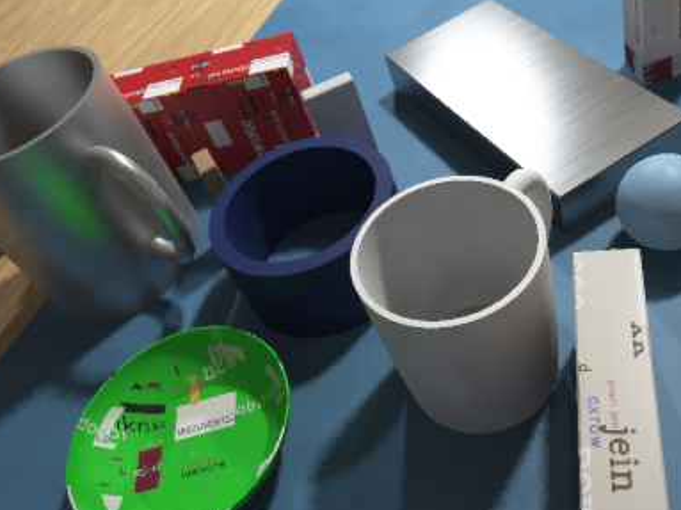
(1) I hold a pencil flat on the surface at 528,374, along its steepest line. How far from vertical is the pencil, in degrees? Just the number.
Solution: 3
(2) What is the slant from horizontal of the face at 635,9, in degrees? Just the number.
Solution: 90
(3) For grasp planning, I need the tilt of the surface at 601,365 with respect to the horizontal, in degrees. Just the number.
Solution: 0
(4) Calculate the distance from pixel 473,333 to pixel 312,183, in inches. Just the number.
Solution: 6.9
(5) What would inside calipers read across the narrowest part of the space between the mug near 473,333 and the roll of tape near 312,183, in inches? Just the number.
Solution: 0.9
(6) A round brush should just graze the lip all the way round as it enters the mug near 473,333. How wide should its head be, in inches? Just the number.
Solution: 2.6
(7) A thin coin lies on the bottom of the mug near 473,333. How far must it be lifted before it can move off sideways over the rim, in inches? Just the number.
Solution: 3.0
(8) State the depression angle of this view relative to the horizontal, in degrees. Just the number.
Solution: 45
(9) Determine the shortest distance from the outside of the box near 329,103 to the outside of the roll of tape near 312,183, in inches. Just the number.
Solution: 0.9
